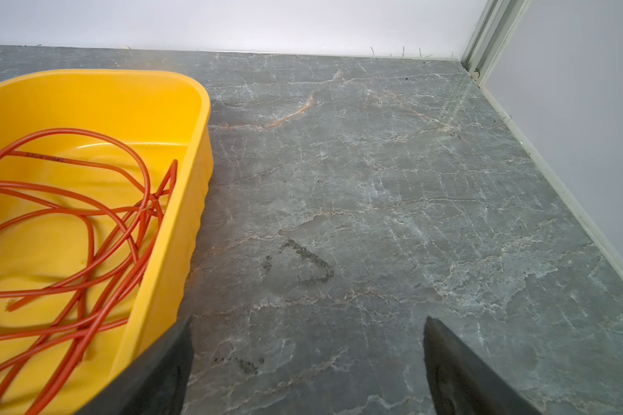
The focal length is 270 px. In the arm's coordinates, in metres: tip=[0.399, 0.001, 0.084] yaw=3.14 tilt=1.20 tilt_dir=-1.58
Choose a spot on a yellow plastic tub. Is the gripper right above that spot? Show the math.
Yellow plastic tub: at (151, 108)
Going straight down, the gripper lands at: (302, 372)
Gap right in the image ≈ -0.128 m
Gap up in the image ≈ 0.168 m
Image right, in the arm's axes = (cos(yaw), sin(yaw)) = (cos(3.14), sin(3.14)) = (-1.000, 0.002)
Image up, in the arm's axes = (-sin(yaw), cos(yaw)) = (-0.002, -1.000)
Move = gap right × image right + gap up × image up = -0.128 × (-1.000, 0.002) + 0.168 × (-0.002, -1.000) = (0.128, -0.168) m
New position = tip + move = (0.399, 0.001) + (0.128, -0.168) = (0.527, -0.167) m
Distance to move = √(0.128² + (-0.168)²) = 0.211 m
Lined up (within 0.02 m)? 0.211 ≥ 0.02, so no
